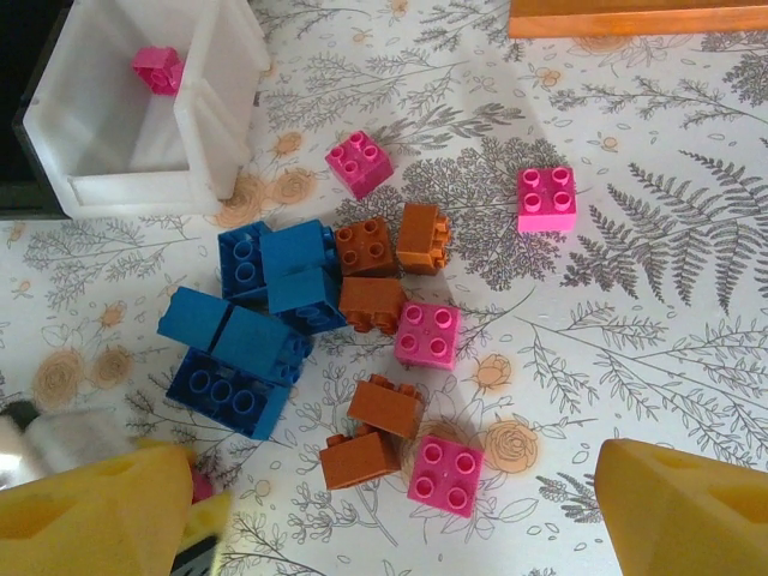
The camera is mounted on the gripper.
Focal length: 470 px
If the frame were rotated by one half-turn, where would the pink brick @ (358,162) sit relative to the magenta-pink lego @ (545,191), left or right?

Right.

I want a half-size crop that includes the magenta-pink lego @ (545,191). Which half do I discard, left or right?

Left.

